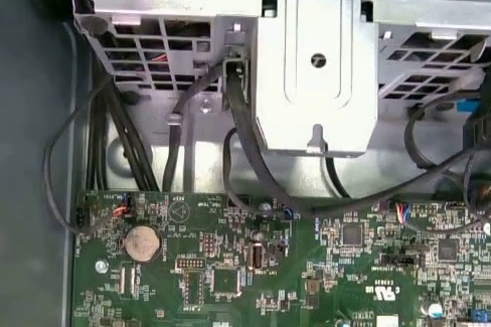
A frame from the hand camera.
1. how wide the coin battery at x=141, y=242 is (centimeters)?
around 2.1 cm
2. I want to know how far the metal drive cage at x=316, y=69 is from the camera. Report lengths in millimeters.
around 156 mm
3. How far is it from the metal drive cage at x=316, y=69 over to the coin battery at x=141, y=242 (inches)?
around 5.1 in
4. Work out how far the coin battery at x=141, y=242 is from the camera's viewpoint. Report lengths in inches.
around 9.0 in
